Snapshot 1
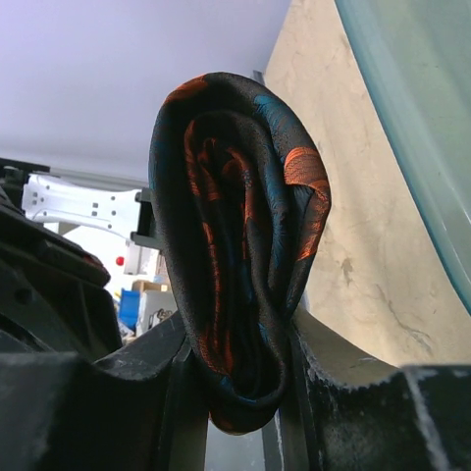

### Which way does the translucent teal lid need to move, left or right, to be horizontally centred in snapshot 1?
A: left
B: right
A: left

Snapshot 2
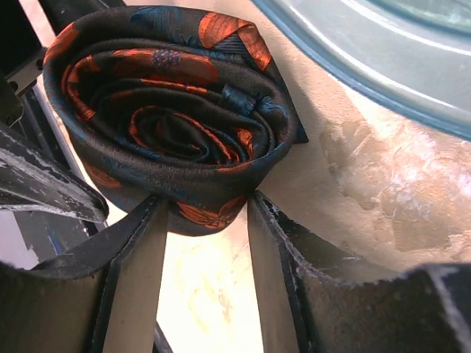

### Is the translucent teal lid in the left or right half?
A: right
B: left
A: right

